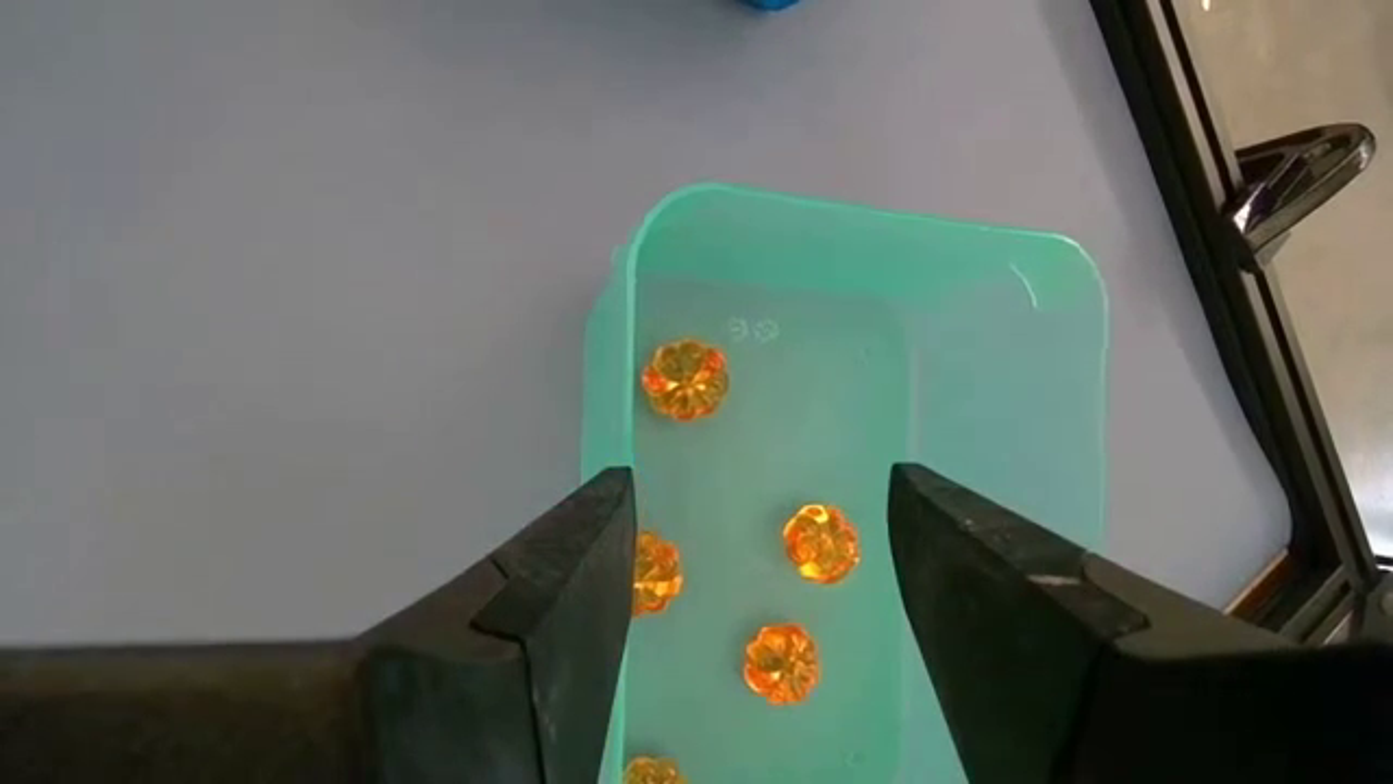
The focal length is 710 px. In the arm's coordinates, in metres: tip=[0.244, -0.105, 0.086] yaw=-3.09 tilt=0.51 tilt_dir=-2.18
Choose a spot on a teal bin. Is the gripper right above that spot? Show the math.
Teal bin: at (906, 327)
Where the gripper would land: (624, 471)
Error right in the picture ≈ 0.093 m
Error up in the picture ≈ 0.044 m
Picture right, in the arm's axes = (cos(yaw), sin(yaw)) = (cos(-3.09), sin(-3.09)) = (-0.999, -0.052)
Picture up, in the arm's axes = (-sin(yaw), cos(yaw)) = (0.052, -0.999)
Move = error right * picture right + error up * picture up = 0.093 * (-0.999, -0.052) + 0.044 * (0.052, -0.999) = (-0.091, -0.049) m
Target = tip + move = (0.244, -0.105) + (-0.091, -0.049) = (0.153, -0.154) m
Distance to move = sqrt((-0.091)^2 + (-0.049)^2) = 0.103 m
Lined up (within 0.02 m)? 0.103 >= 0.02, so no
